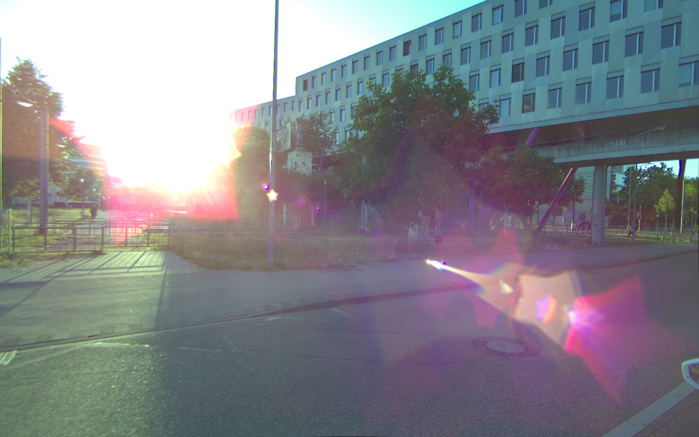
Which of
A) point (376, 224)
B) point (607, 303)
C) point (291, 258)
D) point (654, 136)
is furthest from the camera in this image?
point (376, 224)

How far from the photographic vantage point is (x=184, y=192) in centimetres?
3768

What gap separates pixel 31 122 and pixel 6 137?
182 cm

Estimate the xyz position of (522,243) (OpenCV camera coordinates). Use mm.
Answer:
(8918, 1140, 18701)

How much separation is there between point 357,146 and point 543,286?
29.9 ft

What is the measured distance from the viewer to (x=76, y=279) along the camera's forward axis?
22.0 feet

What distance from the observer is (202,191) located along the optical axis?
33454 mm

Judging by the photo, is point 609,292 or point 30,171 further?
point 30,171

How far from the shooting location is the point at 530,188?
1906 centimetres

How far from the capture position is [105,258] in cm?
946

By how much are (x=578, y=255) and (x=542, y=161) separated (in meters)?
6.73

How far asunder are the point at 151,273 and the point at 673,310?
9911mm

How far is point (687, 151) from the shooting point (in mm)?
22570

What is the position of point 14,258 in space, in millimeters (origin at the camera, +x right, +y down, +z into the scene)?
(-8391, 895, 8901)

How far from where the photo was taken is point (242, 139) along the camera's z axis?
53463 millimetres

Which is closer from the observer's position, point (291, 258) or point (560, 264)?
point (291, 258)

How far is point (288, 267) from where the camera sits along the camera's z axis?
914cm

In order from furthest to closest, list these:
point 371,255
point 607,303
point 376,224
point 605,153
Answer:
point 376,224 → point 605,153 → point 371,255 → point 607,303

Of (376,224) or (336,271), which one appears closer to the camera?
(336,271)

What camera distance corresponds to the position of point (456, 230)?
111 ft

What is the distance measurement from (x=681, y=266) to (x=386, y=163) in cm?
1130

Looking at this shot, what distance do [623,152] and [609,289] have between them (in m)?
20.8

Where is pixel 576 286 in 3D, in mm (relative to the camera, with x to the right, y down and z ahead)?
(5221, 1471, 8346)
